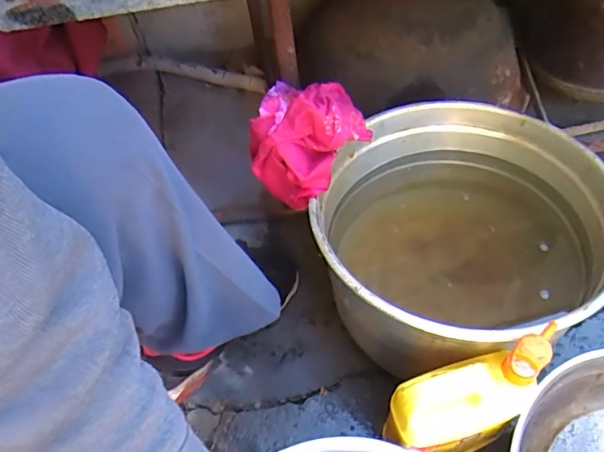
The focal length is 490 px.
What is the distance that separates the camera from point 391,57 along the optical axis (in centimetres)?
84.2

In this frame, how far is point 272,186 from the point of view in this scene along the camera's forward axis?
63.4 cm

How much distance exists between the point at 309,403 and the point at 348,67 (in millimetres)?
567

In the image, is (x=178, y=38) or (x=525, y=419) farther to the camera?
(x=178, y=38)

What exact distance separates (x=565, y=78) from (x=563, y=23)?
0.14 m

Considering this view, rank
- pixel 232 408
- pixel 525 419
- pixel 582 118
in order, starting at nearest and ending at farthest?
pixel 525 419 < pixel 232 408 < pixel 582 118

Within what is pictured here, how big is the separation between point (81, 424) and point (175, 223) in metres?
0.16

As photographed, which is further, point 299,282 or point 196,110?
point 196,110

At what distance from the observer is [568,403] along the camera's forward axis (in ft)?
1.93

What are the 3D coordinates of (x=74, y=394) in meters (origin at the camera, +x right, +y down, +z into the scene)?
(-0.115, 0.086, 0.258)

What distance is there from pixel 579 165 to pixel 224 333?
0.52 meters

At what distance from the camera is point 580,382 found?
1.905 feet

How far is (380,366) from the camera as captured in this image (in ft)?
2.20

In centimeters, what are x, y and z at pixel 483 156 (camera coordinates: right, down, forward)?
(28.3, -10.9, 74.1)

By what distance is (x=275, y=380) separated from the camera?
69.0 cm

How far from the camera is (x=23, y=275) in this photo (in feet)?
0.78

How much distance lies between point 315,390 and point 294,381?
0.105ft

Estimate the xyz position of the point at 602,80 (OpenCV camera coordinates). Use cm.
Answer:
(58.5, -28.4, 91.0)

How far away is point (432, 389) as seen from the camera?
45.0 centimetres

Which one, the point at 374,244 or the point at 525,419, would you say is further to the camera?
the point at 374,244

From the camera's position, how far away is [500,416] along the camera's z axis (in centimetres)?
48.2

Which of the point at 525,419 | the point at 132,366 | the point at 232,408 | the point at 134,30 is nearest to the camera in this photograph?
the point at 132,366

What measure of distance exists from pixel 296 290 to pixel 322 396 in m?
0.17
